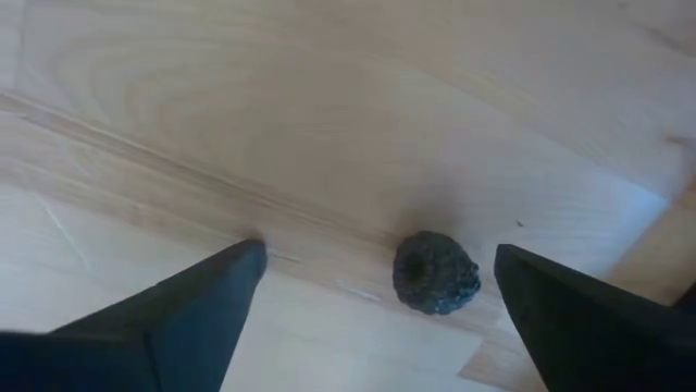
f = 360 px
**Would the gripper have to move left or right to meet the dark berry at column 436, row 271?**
Right.

